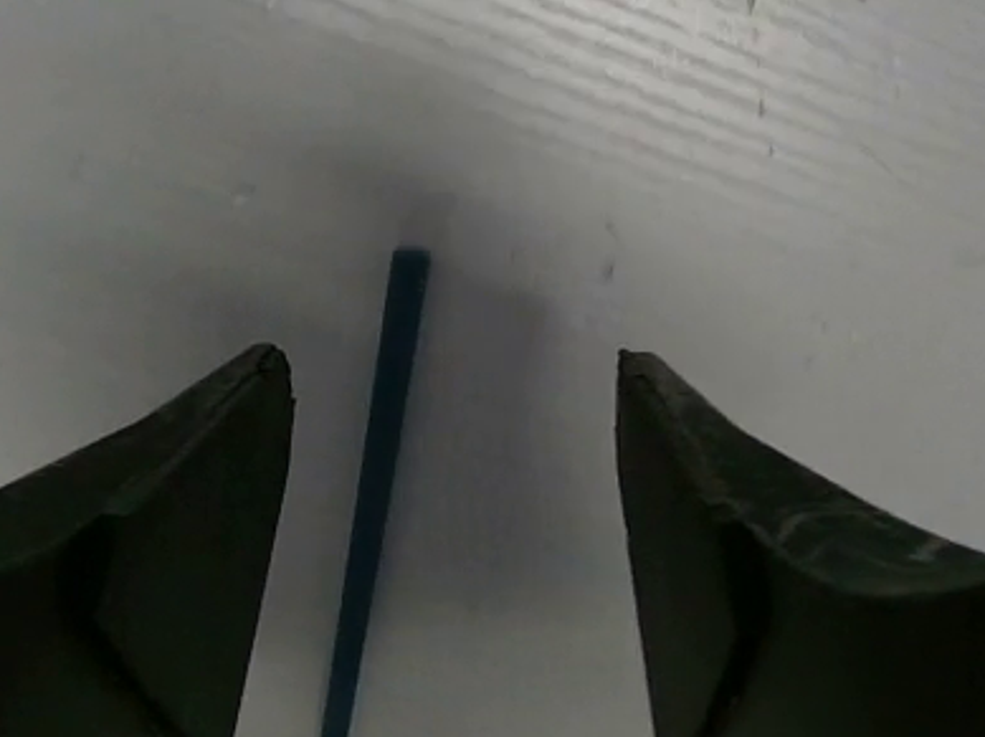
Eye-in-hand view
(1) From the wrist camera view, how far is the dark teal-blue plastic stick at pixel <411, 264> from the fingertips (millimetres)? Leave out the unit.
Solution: 38
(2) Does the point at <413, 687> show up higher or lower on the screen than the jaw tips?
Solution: lower
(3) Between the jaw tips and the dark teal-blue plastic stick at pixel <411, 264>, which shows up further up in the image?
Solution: the dark teal-blue plastic stick at pixel <411, 264>
